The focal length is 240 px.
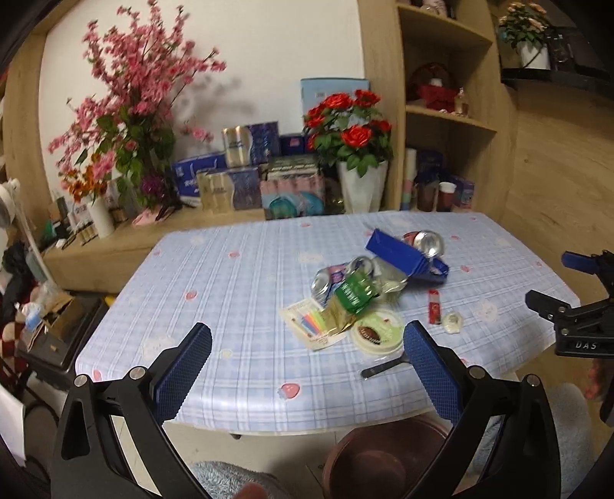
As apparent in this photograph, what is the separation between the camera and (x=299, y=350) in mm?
334

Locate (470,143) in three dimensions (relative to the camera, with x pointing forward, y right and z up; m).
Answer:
(0.734, 0.695, 0.470)

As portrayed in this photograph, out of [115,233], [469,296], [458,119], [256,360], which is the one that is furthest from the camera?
[115,233]

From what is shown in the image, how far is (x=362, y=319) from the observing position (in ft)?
1.164

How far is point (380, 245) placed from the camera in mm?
404

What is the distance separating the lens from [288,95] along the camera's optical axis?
0.831 meters

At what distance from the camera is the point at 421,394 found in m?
0.254

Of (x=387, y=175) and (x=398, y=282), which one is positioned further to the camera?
(x=387, y=175)

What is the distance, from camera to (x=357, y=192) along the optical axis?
2.404 ft

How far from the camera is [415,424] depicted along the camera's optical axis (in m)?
0.347

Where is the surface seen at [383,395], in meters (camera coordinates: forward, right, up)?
(0.261, 0.103, -0.185)

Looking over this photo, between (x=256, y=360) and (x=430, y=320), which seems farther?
(x=430, y=320)

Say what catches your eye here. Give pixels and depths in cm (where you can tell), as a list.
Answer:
- wrapped plastic spoon (384, 367): 29.3 cm
- crushed red can (426, 242): 42.5 cm
- red sachet (434, 307): 36.9 cm
- brown bin (380, 461)
- round green lid (378, 334): 32.7 cm
- green wrapper (353, 292): 34.2 cm

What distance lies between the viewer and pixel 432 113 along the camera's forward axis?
1.806 feet

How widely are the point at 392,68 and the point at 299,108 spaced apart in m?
0.458

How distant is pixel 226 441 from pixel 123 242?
86.7cm

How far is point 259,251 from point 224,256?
0.305 feet

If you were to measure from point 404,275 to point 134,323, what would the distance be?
0.520m
